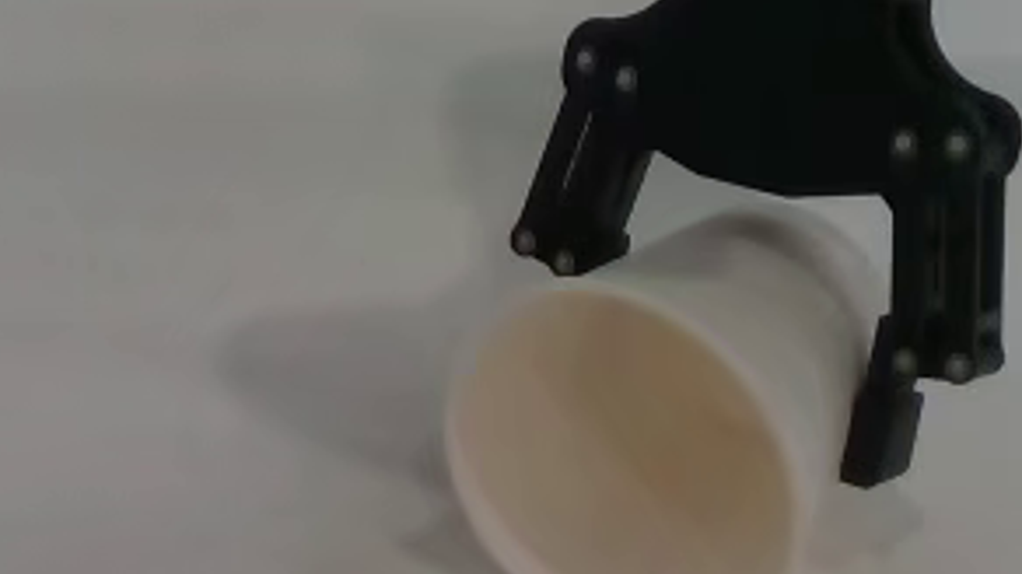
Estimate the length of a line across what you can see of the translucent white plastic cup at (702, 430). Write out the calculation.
Actual size ≈ 7.8 cm
Endpoints: (448, 381), (840, 457)
Size in the image = √((840 − 448)² + (457 − 381)²) = 399 px
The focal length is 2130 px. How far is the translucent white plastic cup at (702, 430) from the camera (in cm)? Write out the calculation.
Distance from the camera = focal length × actual size / size in the image = 2130 × 7.8 / 399 = 41.6 cm
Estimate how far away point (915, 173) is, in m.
0.388
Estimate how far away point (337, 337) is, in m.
0.504
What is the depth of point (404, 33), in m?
0.663
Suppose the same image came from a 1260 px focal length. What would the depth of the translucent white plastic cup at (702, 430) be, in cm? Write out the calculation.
Distance from the camera = focal length × actual size / size in the image = 1260 × 7.8 / 399 = 24.6 cm
